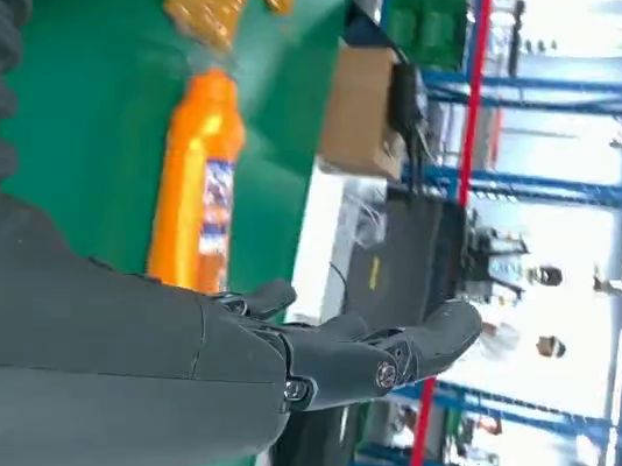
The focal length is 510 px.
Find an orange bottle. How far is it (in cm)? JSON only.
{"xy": [205, 140], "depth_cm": 50.1}
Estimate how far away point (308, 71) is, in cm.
84.9
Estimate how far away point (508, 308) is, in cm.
401.1
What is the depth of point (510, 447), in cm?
405.6
